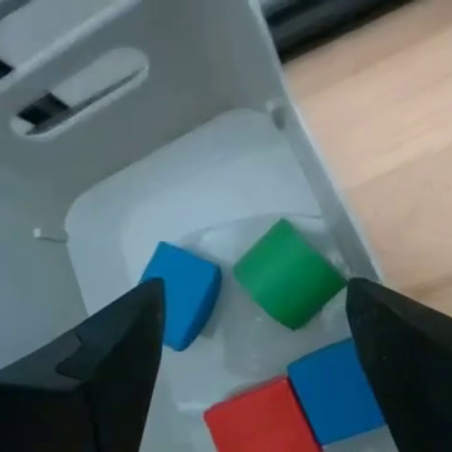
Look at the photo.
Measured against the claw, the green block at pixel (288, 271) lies right.
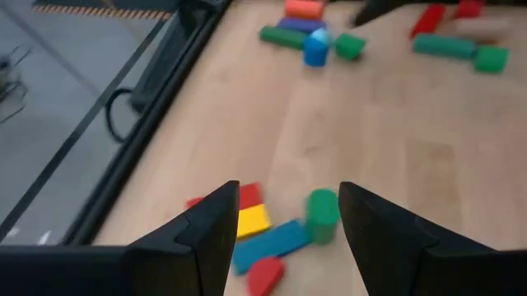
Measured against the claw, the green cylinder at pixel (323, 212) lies right.
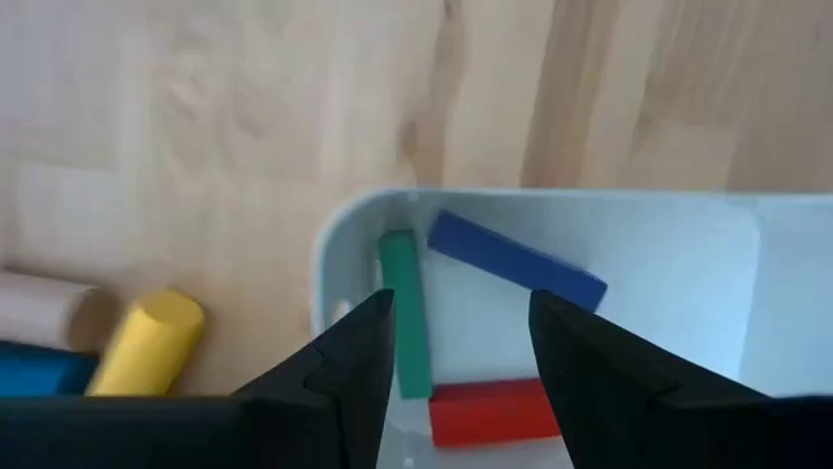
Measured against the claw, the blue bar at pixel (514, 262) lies right.
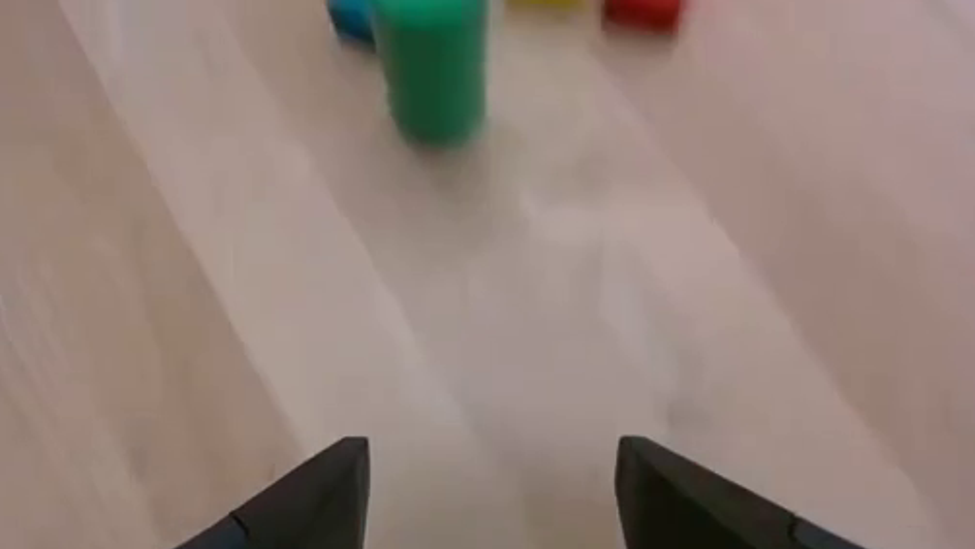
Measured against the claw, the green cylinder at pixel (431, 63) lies left.
